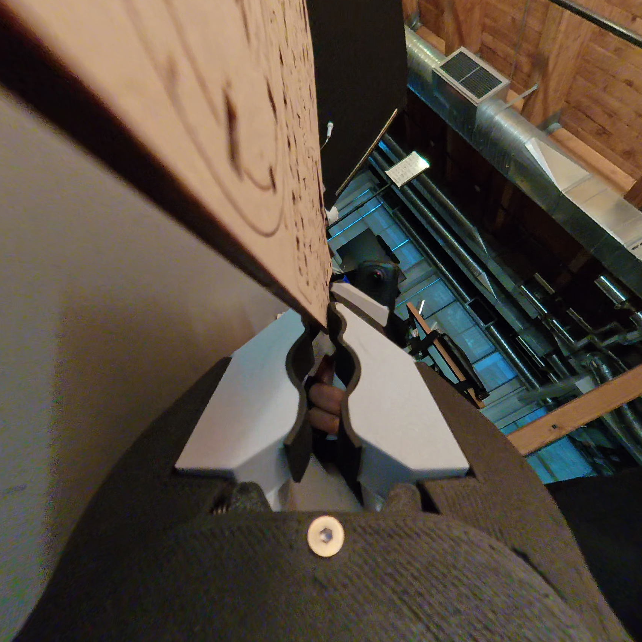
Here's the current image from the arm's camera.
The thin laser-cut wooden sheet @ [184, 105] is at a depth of 3.8 cm.
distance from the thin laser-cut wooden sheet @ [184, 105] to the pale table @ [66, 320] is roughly 12.7 cm
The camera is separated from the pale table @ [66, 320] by 12.8 cm.
